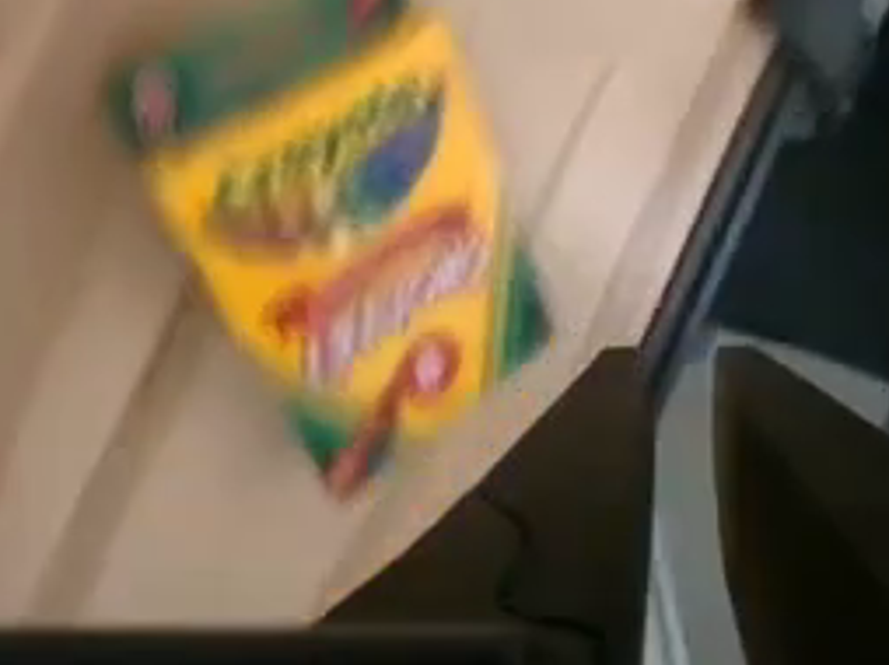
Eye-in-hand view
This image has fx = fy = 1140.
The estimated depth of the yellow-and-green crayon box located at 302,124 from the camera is 24.1cm.
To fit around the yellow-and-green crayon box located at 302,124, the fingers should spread 7.0cm.
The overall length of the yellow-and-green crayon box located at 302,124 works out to 11.2cm.
